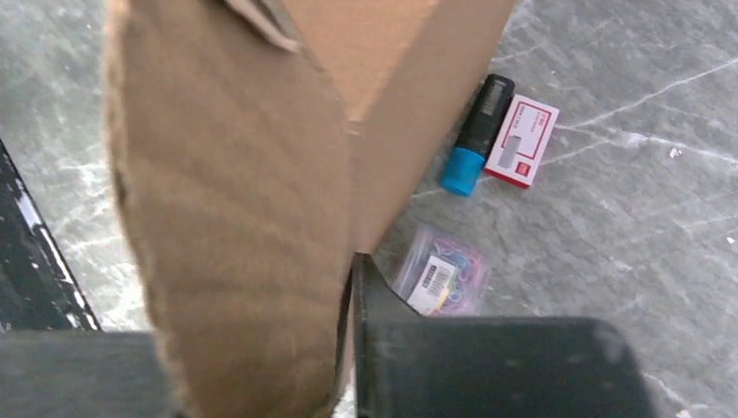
The spot at x=50, y=224 has a depth from the camera of 35.4 cm.
Straight-line distance, the spot at x=558, y=381 to the spot at x=50, y=224: 42.8 cm.
The picture puts the spot at x=664, y=385 at a depth of 30.4 cm.
The spot at x=558, y=381 appears at a camera distance of 3.1 cm.
distance from the spot at x=50, y=204 to the spot at x=597, y=85 is roughly 47.3 cm
Between the spot at x=597, y=85 and the spot at x=414, y=253, the greater distance from the camera belongs to the spot at x=597, y=85.
From the spot at x=414, y=253 to the spot at x=608, y=191 it is 17.6 cm.
The z-distance from the camera to the spot at x=50, y=204 is 35.8 cm.
